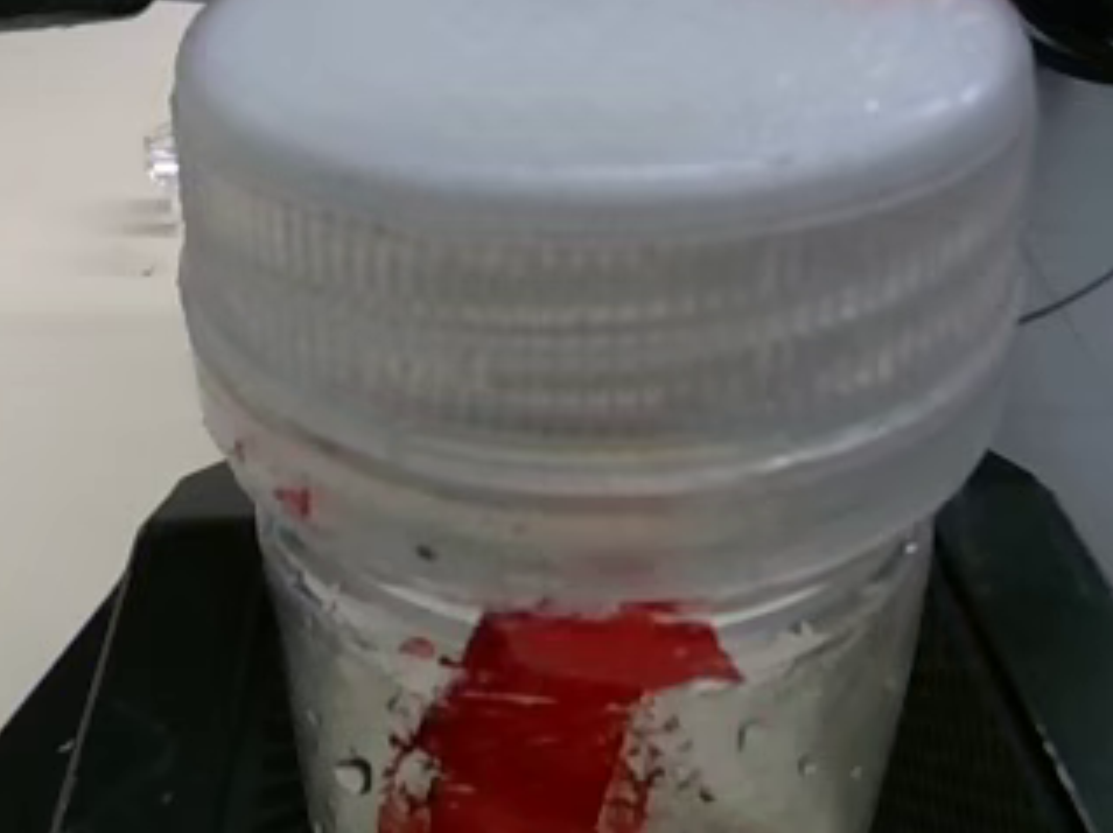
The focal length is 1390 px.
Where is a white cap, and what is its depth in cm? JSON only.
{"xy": [495, 264], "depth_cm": 5.2}
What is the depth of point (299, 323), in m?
0.056
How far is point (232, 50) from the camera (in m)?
0.061
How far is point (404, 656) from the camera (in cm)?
6.1
